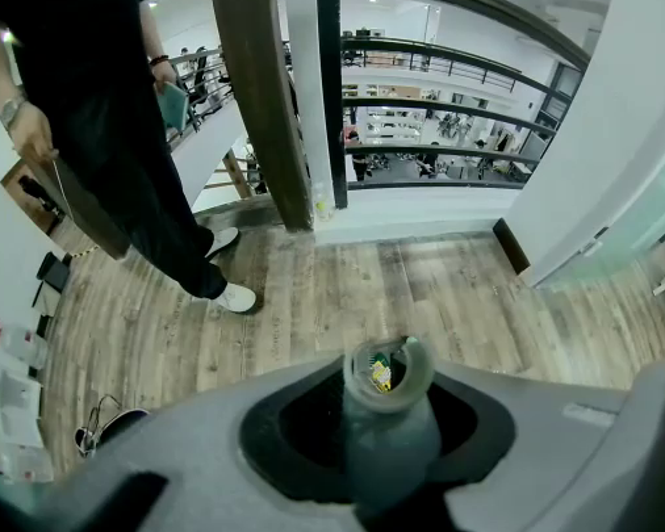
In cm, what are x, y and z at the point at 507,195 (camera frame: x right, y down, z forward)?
(110.2, -46.1, 92.9)

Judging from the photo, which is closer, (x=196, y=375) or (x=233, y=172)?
(x=196, y=375)

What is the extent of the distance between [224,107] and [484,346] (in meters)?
4.57

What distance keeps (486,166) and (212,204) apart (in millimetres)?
6172

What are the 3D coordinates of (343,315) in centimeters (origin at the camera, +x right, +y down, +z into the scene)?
(4.4, 20.8, 81.4)

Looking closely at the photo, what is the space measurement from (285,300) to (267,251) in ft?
1.00

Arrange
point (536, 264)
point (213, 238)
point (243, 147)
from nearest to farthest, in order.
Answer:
point (536, 264)
point (213, 238)
point (243, 147)

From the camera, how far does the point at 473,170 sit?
398.7cm

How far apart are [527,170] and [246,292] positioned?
6482 mm

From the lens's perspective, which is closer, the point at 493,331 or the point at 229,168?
the point at 493,331

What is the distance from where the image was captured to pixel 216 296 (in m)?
0.81

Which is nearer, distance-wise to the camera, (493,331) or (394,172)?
(493,331)

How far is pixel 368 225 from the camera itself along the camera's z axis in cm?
92.8

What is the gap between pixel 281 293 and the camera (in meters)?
0.90

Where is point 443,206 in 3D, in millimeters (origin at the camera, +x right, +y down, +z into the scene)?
(589, -322, 936)

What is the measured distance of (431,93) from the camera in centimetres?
416.8

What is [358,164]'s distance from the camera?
14.263 ft

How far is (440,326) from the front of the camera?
28.73 inches

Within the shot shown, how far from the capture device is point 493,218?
2.900 ft

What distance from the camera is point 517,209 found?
747 millimetres

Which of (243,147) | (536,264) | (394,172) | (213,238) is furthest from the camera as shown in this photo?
(394,172)

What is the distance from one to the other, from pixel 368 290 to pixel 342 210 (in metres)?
0.43

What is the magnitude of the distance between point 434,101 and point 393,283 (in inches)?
29.97
